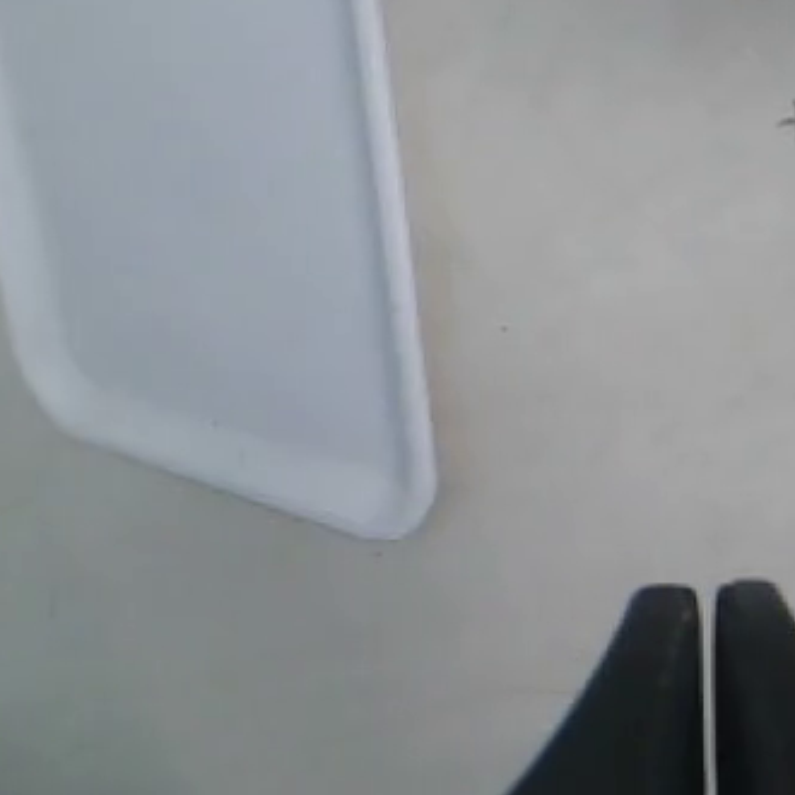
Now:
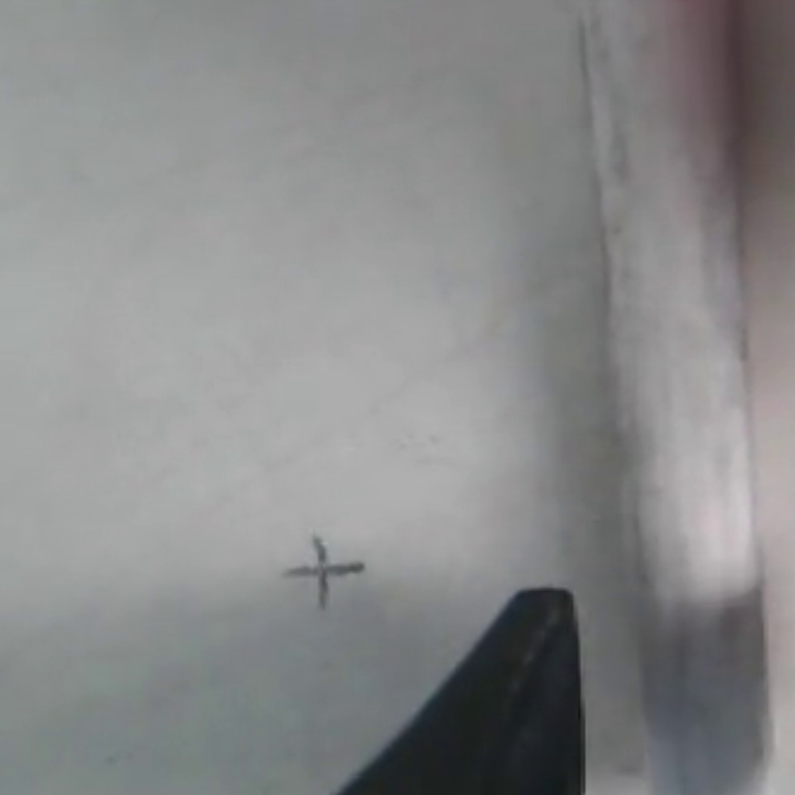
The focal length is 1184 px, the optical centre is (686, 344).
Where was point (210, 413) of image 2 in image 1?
[740, 25]
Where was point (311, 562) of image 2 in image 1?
[792, 115]
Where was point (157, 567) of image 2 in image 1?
[711, 125]
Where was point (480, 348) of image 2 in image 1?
out of view
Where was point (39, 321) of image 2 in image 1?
out of view
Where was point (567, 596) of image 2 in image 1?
on the gripper
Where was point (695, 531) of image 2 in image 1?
out of view
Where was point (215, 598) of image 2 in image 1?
[740, 143]
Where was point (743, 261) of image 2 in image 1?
out of view
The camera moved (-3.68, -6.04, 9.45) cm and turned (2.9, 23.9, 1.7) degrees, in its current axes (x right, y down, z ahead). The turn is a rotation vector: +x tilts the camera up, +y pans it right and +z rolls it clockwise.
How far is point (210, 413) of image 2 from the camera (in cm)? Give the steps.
Same point in image 1: (740, 25)
Lens distortion: small
Without the rotation = (740, 25) rotated by (-2.9, -23.9, -1.7) degrees = (218, 75)
Shift in y = 75 − 413 = -338 px
Pixels from centre = 75 − 344 = -269 px
Depth = (focal length × move down − pixels from centre × move ahead) / shift = (1184 × (-6.04) − (-269) × 9.45) / (-338) = (-7151.36 − (-2542.05)) / (-338) = -4609.31 / (-338) = 13.6 cm
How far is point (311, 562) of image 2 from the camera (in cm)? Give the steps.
Same point in image 1: (792, 115)
Lens distortion: small
Without the rotation = (792, 115) rotated by (-2.9, -23.9, -1.7) degrees = (278, 172)
Shift in y = 172 − 562 = -390 px
Pixels from centre = 172 − 344 = -172 px
Depth = (focal length × move down − pixels from centre × move ahead) / shift = (1184 × (-6.04) − (-172) × 9.45) / (-390) = (-7151.36 − (-1625.4)) / (-390) = -5525.96 / (-390) = 14.2 cm
